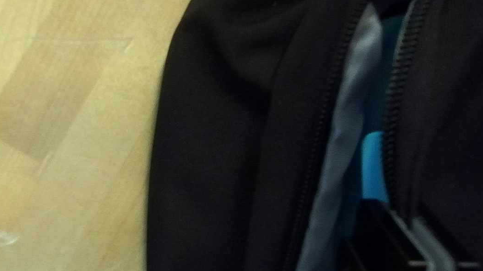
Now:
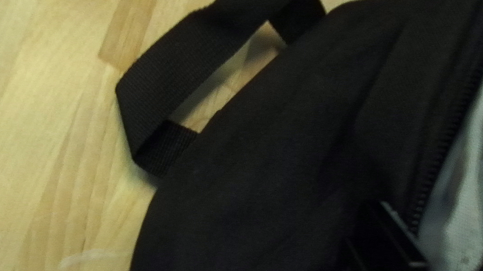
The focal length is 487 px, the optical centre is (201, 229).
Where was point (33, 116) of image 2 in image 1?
out of view
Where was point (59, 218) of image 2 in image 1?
out of view
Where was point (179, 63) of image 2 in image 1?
out of view
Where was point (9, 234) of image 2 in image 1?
out of view
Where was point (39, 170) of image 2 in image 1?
out of view
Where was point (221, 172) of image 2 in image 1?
out of view
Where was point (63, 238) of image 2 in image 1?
out of view
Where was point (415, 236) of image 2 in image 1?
on the gripper
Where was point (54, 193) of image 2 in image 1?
out of view
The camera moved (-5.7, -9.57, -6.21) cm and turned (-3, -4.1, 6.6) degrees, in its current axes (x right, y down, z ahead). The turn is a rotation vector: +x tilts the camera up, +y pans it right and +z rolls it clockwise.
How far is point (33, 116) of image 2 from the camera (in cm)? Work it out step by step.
In image 1: out of view, so can't triangulate
Depth by eye ≈ 19.5 cm
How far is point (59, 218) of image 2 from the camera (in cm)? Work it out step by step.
In image 1: out of view, so can't triangulate
Depth by eye ≈ 20.7 cm
